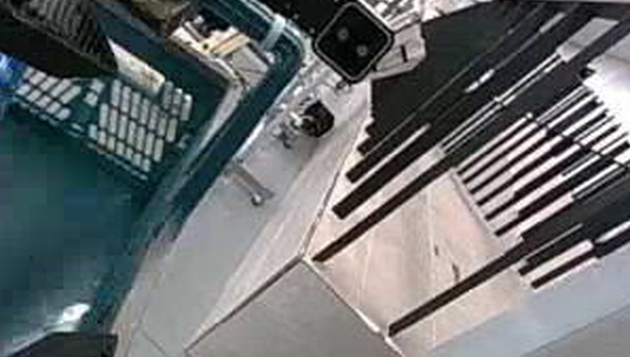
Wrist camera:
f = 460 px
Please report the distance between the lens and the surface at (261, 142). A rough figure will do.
roughly 2.5 m

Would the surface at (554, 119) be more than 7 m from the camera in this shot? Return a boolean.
false

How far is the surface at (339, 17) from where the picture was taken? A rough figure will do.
roughly 0.3 m

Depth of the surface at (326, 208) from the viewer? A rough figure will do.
roughly 1.4 m

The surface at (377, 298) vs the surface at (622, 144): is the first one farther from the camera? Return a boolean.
false

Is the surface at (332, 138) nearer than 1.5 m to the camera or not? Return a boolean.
false

